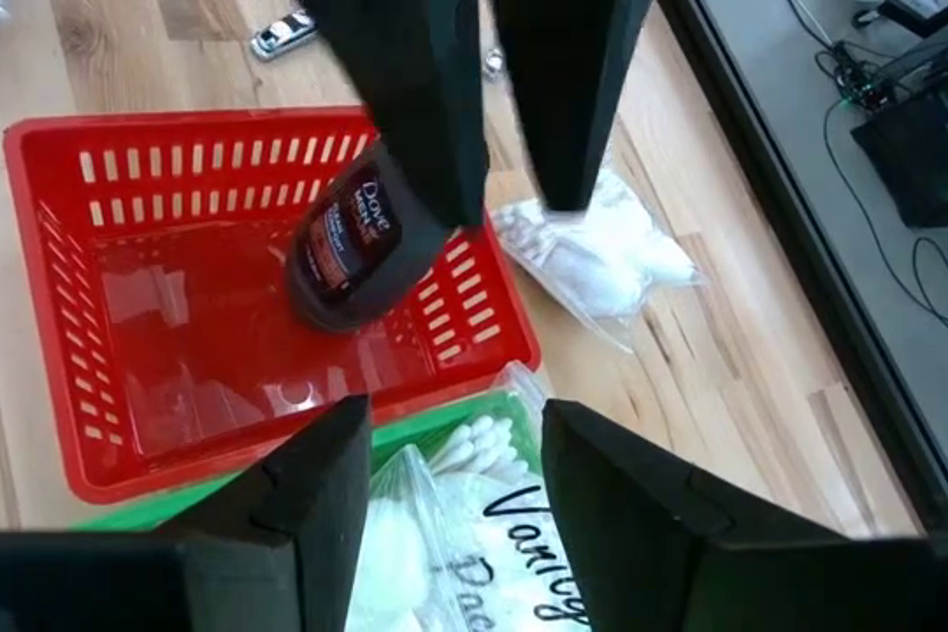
For alignment with the red basket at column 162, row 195, how should the TCP move across and up or down in its own frame?
Answer:
Shift 9.9 centimeters left and 2.4 centimeters up.
The dark bottle at column 369, row 243: lateral and vertical shift needed to align the TCP?
Answer:
Move the gripper 2.0 centimeters left and 1.7 centimeters up.
Along the tool's pointing axis, how far past the tip is the dark bottle at column 369, row 243?
Answer:
Still 7.0 centimeters.
After going 20 centimeters forward, am I still short of the red basket? Reply YES or NO.
Answer:
NO.
